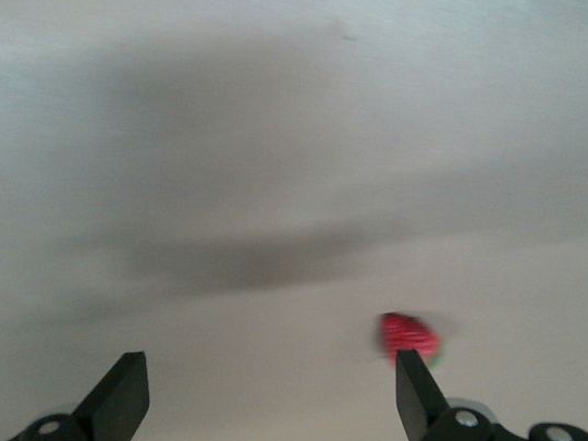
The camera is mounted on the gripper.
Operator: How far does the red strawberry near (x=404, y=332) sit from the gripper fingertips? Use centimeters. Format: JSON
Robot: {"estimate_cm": 12}
